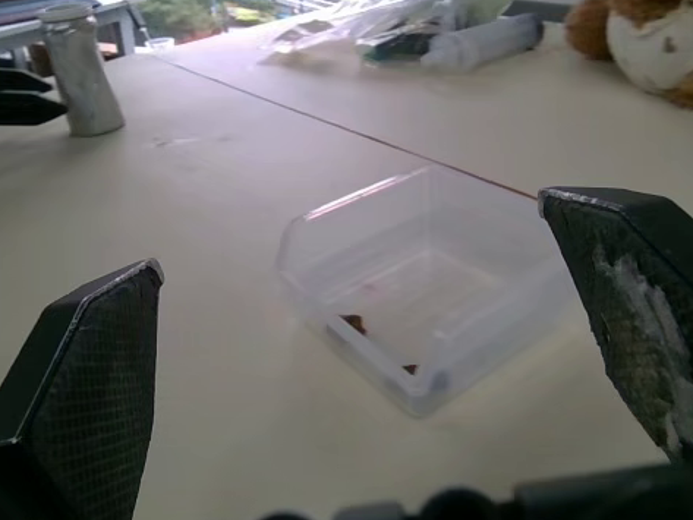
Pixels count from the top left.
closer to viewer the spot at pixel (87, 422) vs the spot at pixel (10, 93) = The spot at pixel (87, 422).
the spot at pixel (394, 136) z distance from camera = 18.8 inches.
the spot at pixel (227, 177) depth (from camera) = 17.1 inches.
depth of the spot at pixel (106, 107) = 20.6 inches.
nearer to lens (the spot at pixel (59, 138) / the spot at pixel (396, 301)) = The spot at pixel (396, 301).
